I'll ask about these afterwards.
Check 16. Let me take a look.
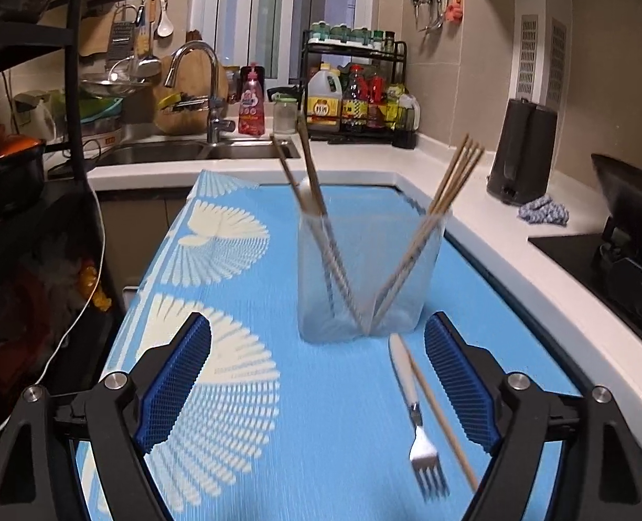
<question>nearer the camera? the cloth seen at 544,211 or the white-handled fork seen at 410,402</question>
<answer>the white-handled fork</answer>
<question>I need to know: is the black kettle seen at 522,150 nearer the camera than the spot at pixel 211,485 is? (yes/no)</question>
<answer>no</answer>
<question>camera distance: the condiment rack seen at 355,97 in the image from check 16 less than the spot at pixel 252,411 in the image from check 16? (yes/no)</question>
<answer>no</answer>
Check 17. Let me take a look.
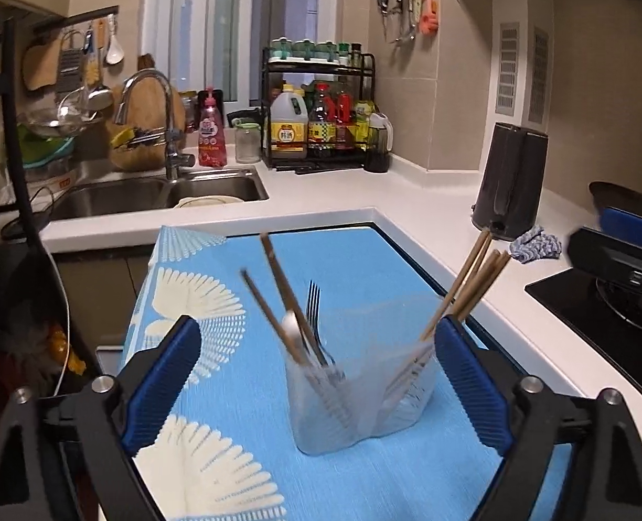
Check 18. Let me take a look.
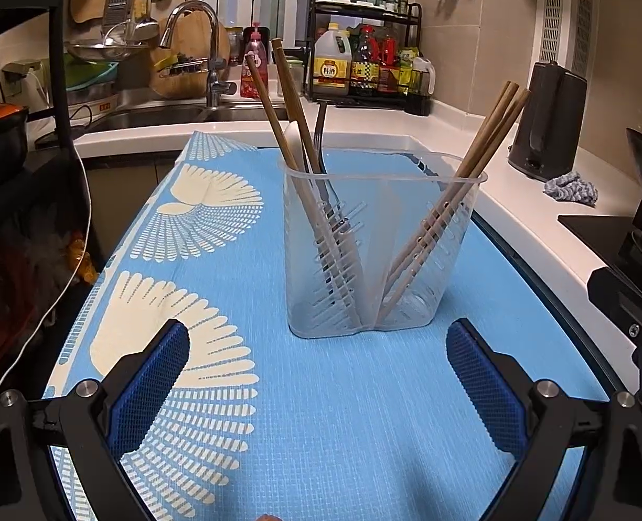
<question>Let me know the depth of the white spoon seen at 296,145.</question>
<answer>7.7 inches</answer>
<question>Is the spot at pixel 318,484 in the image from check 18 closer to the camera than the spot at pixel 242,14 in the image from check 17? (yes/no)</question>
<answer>yes</answer>
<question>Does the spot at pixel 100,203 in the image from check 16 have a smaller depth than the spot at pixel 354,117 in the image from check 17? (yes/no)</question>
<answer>yes</answer>
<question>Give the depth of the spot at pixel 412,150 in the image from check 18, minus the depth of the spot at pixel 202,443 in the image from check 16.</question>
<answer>17.5 inches</answer>
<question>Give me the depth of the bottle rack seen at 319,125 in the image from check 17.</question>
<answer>39.5 inches</answer>
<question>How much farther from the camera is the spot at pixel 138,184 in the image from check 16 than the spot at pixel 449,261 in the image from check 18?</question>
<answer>16.4 inches</answer>
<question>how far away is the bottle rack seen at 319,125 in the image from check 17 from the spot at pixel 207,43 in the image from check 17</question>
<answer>22.5 inches</answer>
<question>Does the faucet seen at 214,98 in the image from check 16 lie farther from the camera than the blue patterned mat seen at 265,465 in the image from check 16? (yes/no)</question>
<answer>yes</answer>
